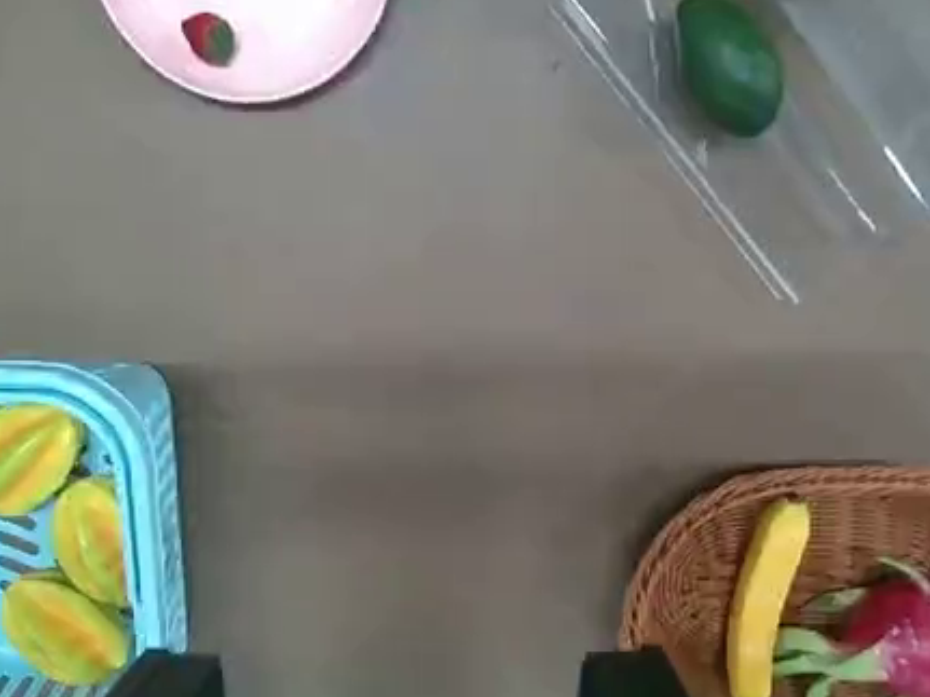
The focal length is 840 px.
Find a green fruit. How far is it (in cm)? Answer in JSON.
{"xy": [726, 57], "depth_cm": 52.0}
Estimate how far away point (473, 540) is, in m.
0.688
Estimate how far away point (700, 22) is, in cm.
52.4
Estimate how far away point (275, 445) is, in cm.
65.5
